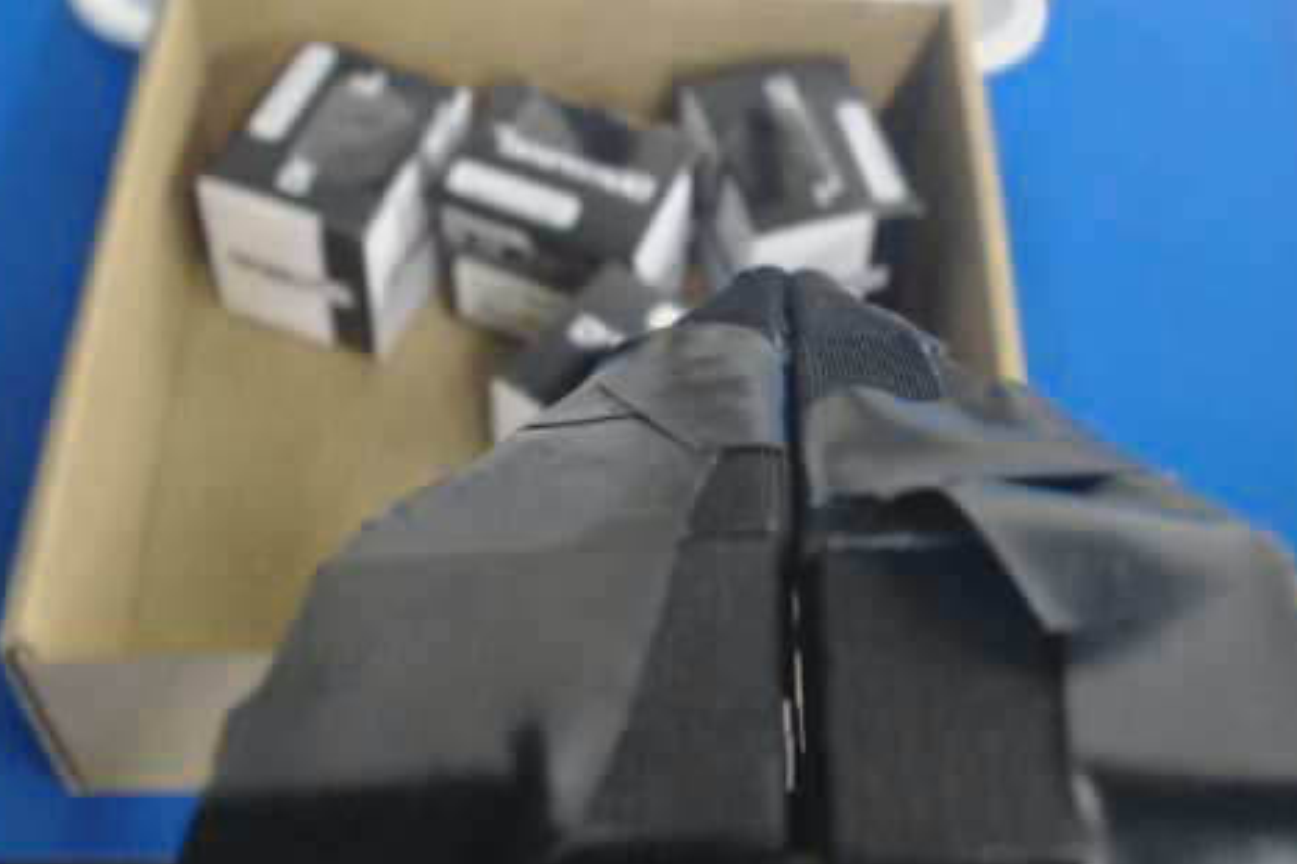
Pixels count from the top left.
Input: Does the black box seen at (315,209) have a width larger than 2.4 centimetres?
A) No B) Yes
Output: B)
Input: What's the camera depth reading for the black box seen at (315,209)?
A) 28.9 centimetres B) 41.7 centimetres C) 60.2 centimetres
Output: B)
